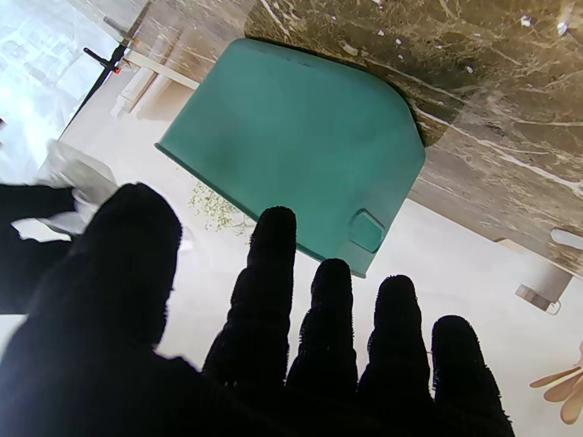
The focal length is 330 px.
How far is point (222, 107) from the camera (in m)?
0.305
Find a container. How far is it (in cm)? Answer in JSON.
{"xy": [297, 146], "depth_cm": 25.6}
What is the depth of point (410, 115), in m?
0.277
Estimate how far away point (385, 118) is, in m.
0.261
